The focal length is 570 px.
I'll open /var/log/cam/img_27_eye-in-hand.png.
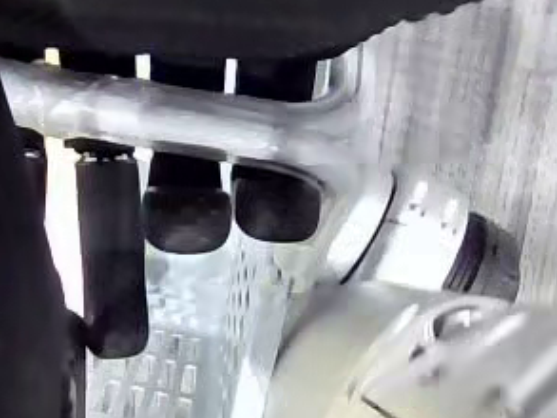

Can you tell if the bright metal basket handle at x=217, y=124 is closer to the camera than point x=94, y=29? No
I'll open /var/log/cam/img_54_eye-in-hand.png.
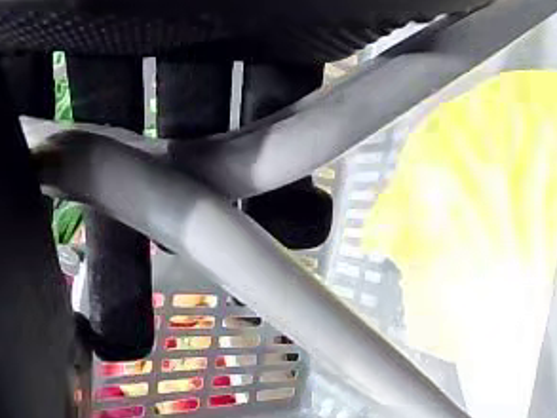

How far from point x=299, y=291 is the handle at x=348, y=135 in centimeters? 2.9 cm
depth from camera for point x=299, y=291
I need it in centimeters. 8.6 cm
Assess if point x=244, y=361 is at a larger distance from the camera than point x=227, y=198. Yes
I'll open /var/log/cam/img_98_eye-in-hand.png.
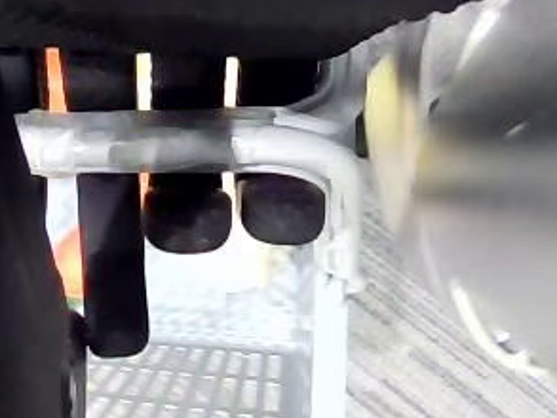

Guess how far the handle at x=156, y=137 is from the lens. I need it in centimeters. 10.3 cm
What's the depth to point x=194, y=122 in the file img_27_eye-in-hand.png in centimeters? 9.5 cm
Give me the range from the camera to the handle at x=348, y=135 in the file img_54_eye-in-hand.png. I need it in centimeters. 9.9 cm
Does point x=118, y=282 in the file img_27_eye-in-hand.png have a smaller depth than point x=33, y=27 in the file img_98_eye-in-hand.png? No
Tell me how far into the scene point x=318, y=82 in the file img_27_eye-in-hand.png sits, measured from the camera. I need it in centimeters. 10.1 cm
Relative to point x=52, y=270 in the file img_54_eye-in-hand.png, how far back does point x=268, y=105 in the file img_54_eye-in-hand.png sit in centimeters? 3.8 cm
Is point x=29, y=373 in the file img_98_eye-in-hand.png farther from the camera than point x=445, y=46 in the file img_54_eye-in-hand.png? No
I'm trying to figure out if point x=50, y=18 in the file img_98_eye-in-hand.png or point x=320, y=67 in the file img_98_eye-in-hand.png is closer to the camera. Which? Point x=50, y=18 in the file img_98_eye-in-hand.png
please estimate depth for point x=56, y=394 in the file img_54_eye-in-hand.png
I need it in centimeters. 7.5 cm
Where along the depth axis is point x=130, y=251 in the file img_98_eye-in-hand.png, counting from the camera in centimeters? 11.2 cm
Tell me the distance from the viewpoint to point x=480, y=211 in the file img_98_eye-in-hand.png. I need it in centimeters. 13.2 cm
